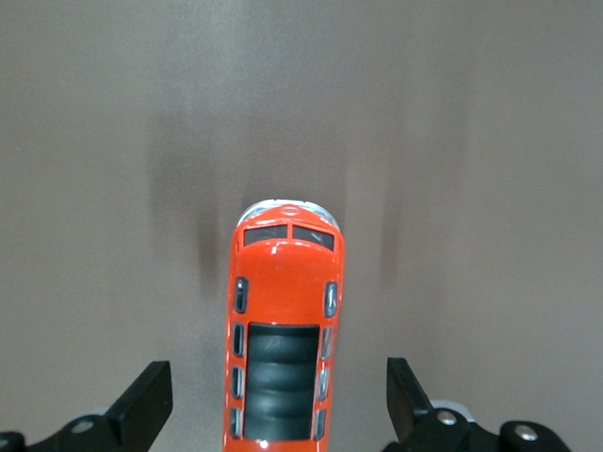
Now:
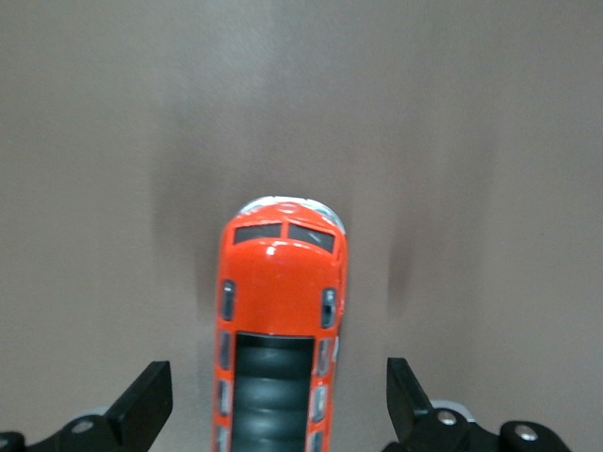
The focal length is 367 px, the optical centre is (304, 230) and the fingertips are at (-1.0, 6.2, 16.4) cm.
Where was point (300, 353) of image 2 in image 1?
[306, 340]
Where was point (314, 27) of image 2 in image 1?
[309, 43]
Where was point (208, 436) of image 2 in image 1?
[216, 421]
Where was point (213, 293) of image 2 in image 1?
[214, 286]
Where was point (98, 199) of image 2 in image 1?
[104, 202]
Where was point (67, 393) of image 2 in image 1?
[75, 387]
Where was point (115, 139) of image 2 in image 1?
[121, 146]
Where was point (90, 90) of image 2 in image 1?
[97, 100]
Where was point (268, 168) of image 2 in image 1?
[268, 172]
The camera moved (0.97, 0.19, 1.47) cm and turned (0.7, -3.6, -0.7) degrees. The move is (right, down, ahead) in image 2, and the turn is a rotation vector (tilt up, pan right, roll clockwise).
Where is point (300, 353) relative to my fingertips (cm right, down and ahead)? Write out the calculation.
In image 1: (306, 340)
Lens distortion: small
Without the rotation = (306, 340) rotated by (-0.7, 3.6, 0.7) degrees = (328, 345)
Parallax in x = 328 - 300 = 28 px
Pixels from centre = 328 - 304 = 24 px
Depth = (focal length · move right - pixels from centre · move ahead) / parallax = (367 · 0.97 - 24 · 1.47) / 28 = (355.99 - 35.28) / 28 = 320.71 / 28 = 11.5 cm
Right of the camera = (x - centre x) · depth / focal length = (300 - 304) · 11.5 / 367 = -0.1 cm
Down from the camera = (y - centre y) · depth / focal length = (353 - 230) · 11.5 / 367 = 3.9 cm
Offset = (right, down, depth) - fingertips = (-0.1, 3.9, 11.5) - (-1.0, 6.2, 16.4) = (0.9, -2.3, -4.9) cm
Is that point where the fingertips would close? no
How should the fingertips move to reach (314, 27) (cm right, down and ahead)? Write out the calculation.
In image 1: (309, 43)
Lens distortion: small
Without the rotation = (309, 43) rotated by (-0.7, 3.6, 0.7) degrees = (334, 48)
Parallax in y = 48 - 27 = 21 px
Pixels from centre = 48 - 230 = -182 px
Depth = (focal length · move down - pixels from centre · move ahead) / parallax = (367 · 0.19 - (-182) · 1.47) / 21 = (69.73 - (-267.54)) / 21 = 337.27 / 21 = 16.1 cm
Right of the camera = (x - centre x) · depth / focal length = (314 - 304) · 16.1 / 367 = 0.4 cm
Down from the camera = (y - centre y) · depth / focal length = (27 - 230) · 16.1 / 367 = -8.9 cm
Offset = (right, down, depth) - fingertips = (0.4, -8.9, 16.1) - (-1.0, 6.2, 16.4) = (1.4, -15.1, -0.3) cm
Is that point where the fingertips would close? no
